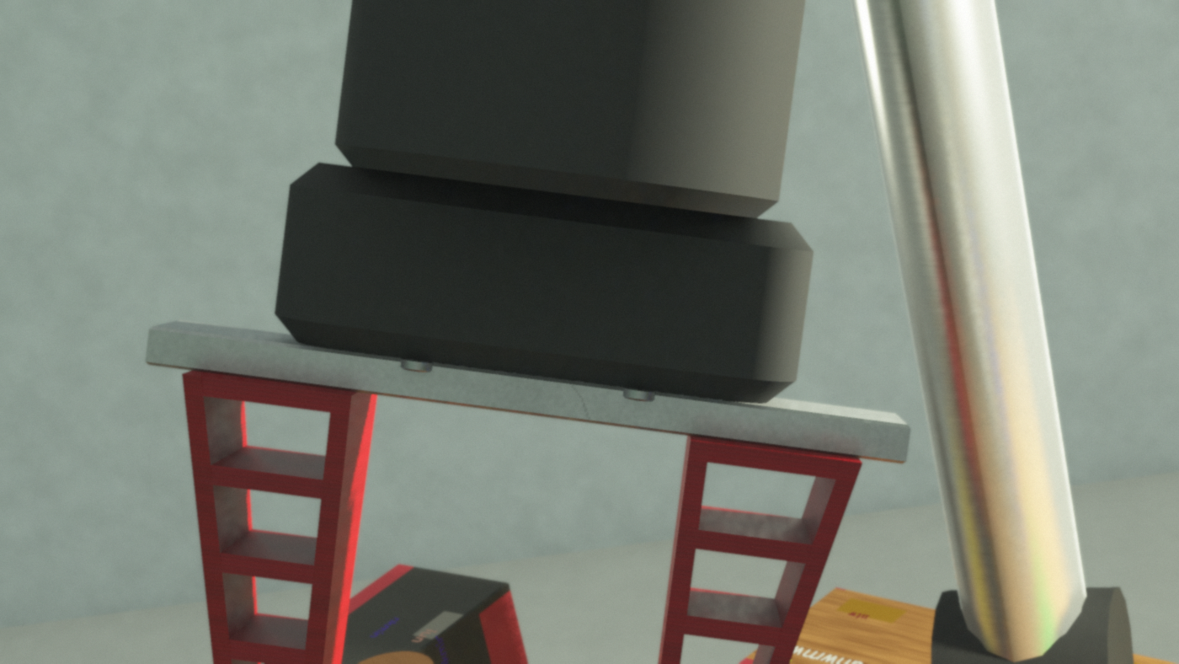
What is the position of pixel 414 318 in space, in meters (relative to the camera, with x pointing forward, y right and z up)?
(0.329, -0.026, 0.002)

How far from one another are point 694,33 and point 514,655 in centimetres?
68.6

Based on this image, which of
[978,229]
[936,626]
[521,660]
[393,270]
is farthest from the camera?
[521,660]

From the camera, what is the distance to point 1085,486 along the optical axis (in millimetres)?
3116

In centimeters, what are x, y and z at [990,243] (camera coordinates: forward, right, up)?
(70.9, 13.0, 2.8)

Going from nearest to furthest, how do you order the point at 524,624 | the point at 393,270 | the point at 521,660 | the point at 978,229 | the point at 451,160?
the point at 451,160 < the point at 393,270 < the point at 978,229 < the point at 521,660 < the point at 524,624

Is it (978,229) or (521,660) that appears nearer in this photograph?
(978,229)

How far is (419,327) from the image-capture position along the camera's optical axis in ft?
1.08

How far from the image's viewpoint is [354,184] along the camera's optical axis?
32.9 centimetres

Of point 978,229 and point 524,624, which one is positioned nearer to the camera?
point 978,229

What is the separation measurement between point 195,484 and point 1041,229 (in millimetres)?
2752

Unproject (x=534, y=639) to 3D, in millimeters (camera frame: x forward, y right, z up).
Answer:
(3029, -76, -424)

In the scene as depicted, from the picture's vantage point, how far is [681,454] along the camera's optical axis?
3.18 meters

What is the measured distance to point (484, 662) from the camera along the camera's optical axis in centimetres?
95.2

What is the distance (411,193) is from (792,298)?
0.06 meters

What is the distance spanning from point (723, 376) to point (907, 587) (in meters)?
2.67

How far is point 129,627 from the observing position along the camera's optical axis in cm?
333.1

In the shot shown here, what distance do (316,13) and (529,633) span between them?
2.967ft

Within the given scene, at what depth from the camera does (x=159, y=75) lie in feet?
10.03

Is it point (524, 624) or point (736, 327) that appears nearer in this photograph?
point (736, 327)

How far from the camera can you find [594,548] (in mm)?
3252

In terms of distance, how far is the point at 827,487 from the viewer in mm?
333

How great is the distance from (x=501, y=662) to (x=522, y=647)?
0.01 metres
